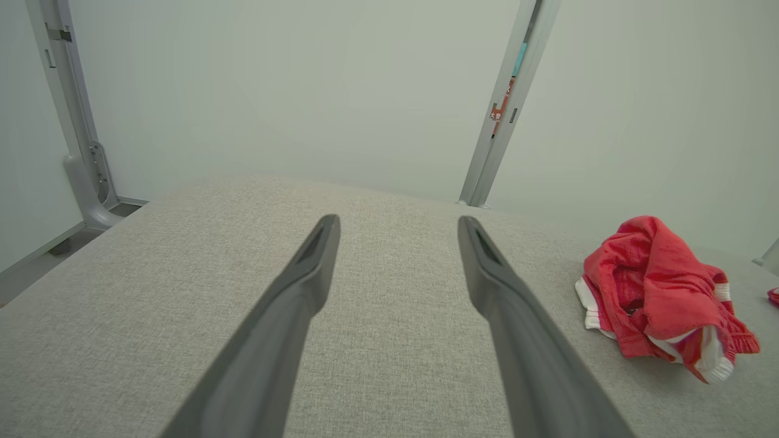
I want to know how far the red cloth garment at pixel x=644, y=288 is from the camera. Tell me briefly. From the lens, the red cloth garment at pixel x=644, y=288 is about 9.8 inches away.
